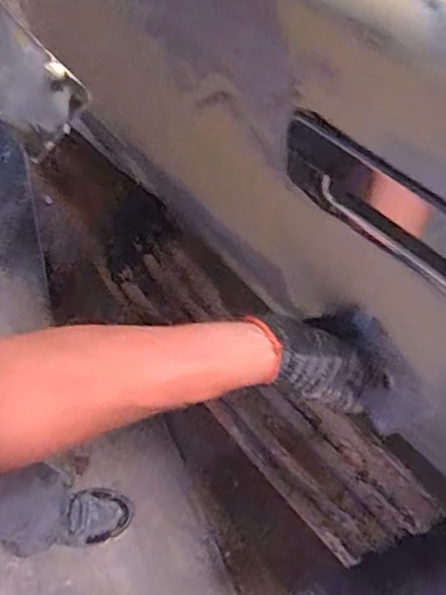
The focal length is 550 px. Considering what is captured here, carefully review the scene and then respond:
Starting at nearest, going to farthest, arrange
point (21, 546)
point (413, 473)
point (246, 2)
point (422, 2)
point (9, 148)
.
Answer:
point (422, 2), point (246, 2), point (413, 473), point (21, 546), point (9, 148)

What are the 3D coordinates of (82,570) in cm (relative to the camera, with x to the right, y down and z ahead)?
(-29.8, 57.6, 117.9)

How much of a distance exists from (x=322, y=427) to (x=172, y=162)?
18.80 inches

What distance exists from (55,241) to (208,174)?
1.072 m

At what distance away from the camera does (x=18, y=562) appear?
1.167 meters

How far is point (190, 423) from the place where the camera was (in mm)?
1335

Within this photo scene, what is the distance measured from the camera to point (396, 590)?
769 mm

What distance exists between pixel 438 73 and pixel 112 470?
116.4cm

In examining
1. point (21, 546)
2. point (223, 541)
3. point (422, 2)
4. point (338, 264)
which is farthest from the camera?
point (223, 541)

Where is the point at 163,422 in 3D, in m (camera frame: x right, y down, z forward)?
(-0.145, 0.303, 1.339)

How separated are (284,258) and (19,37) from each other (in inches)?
13.48

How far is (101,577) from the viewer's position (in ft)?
3.861

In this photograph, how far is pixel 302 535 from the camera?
3.906 feet

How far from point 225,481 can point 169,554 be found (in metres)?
0.192

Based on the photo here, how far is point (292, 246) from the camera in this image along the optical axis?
525 mm

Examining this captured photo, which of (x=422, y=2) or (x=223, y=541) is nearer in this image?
(x=422, y=2)

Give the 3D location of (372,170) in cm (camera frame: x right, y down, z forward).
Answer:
(9.9, -8.4, 36.2)

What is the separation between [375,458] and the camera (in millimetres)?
827

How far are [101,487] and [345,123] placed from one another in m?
1.079

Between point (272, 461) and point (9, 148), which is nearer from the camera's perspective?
point (272, 461)

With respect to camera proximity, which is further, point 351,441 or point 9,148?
point 9,148

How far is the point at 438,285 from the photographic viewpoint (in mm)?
390

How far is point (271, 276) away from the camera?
24.37 inches
